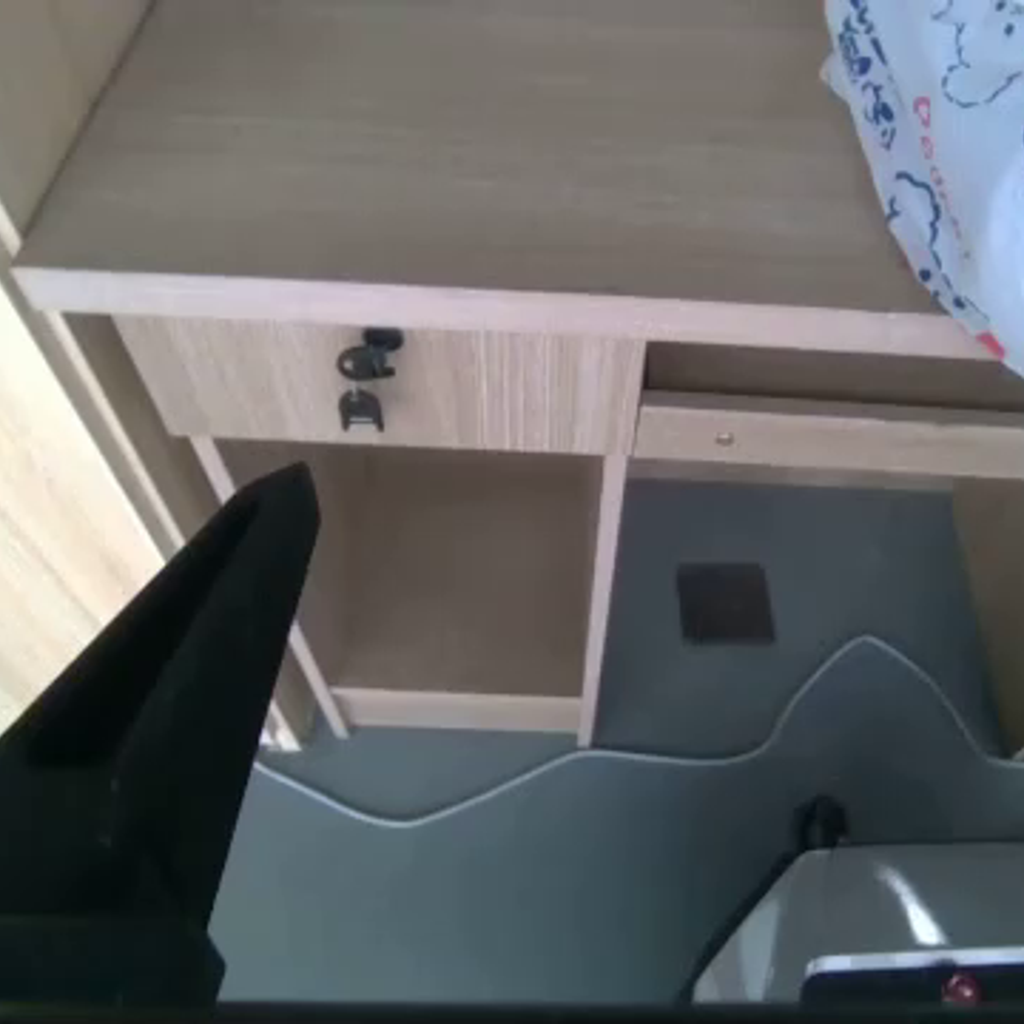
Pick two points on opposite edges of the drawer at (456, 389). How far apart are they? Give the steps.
Real span ≈ 27.1 cm
Endpoints: (143, 375), (635, 398)
Span in pixels = √((635 − 143)² + (398 − 375)²) = 493 px
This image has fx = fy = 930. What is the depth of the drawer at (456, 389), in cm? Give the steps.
Depth = focal length × real span ÷ span in pixels = 930 × 27.1 ÷ 493 = 51.1 cm
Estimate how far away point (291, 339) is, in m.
0.478
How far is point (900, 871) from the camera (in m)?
0.826
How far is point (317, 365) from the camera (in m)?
0.492
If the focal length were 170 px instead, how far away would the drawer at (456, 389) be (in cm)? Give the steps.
Depth = focal length × real span ÷ span in pixels = 170 × 27.1 ÷ 493 = 9.3 cm
